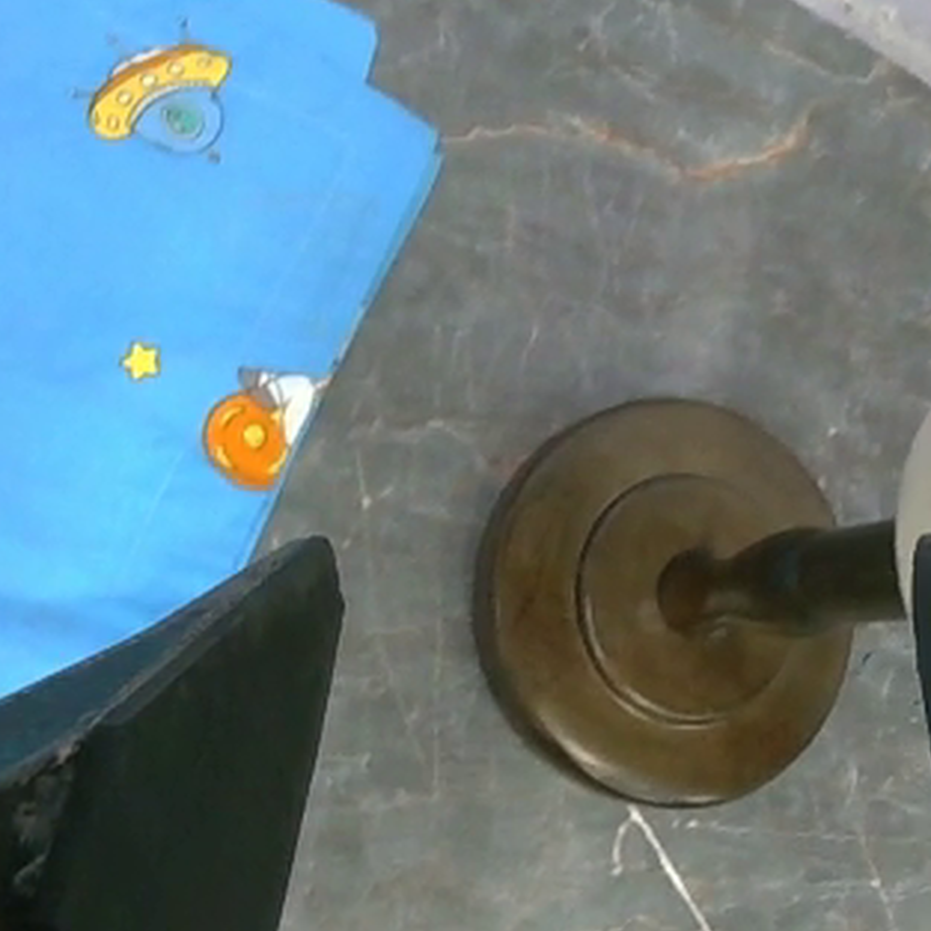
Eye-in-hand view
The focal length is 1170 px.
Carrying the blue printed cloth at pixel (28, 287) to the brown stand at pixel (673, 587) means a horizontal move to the right in the frame.
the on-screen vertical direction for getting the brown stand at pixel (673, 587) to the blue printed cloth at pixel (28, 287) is up
